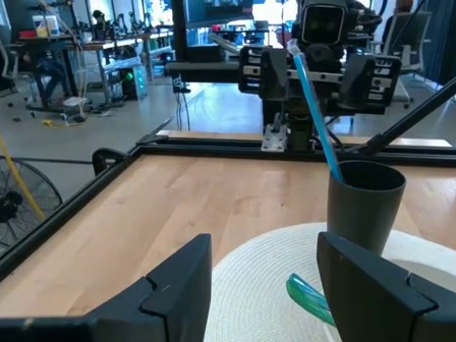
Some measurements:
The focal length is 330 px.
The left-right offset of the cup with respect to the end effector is 122 millimeters to the right.
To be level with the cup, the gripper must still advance 200 millimeters.
